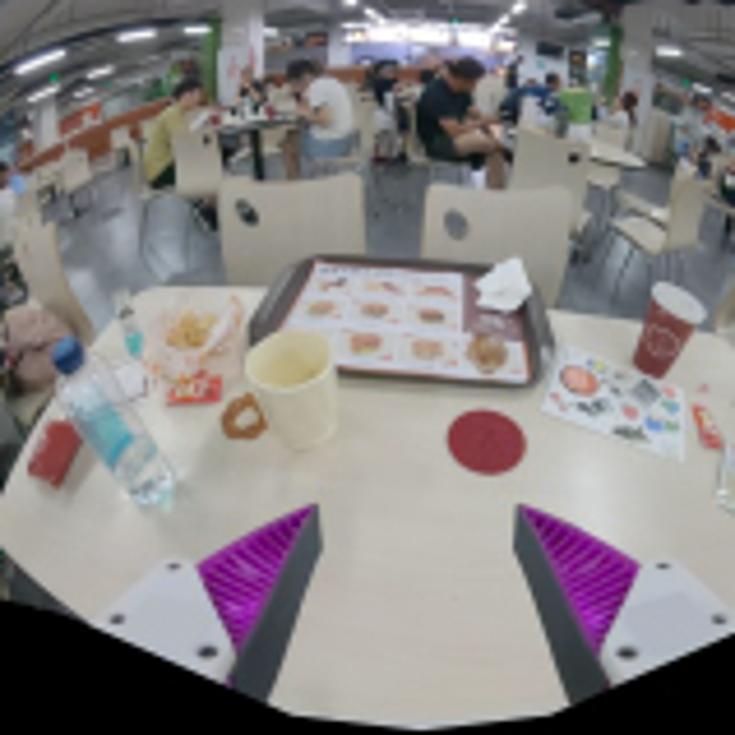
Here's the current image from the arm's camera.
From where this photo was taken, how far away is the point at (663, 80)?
13.2 feet
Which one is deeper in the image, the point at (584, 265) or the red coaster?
the point at (584, 265)
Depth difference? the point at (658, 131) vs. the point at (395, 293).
12.2 feet
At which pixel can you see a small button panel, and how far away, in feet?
I can't answer that: there isn't a small button panel in the photo.
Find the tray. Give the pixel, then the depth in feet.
(395, 316), 1.9 feet
